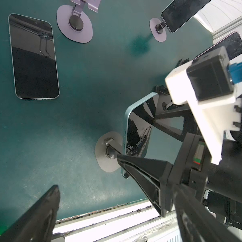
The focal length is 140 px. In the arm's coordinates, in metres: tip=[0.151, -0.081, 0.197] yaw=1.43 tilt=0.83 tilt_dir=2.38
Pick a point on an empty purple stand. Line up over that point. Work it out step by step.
Empty purple stand: at (75, 25)
Going straight down, the gripper lands at: (58, 162)
Error right in the image ≈ 0.017 m
Error up in the image ≈ 0.277 m
Image right, in the arm's axes = (cos(yaw), sin(yaw)) = (cos(1.43), sin(1.43)) = (0.140, 0.990)
Image up, in the arm's axes = (-sin(yaw), cos(yaw)) = (-0.990, 0.140)
Move = error right · image right + error up · image up = 0.017 · (0.140, 0.990) + 0.277 · (-0.990, 0.140) = (-0.272, 0.056) m
Goal = tip + move = (0.151, -0.081) + (-0.272, 0.056) = (-0.121, -0.025) m
Distance to move = √((-0.272)² + 0.056²) = 0.278 m
Lined up before the move (within 0.02 m)? 0.278 ≥ 0.02, so no
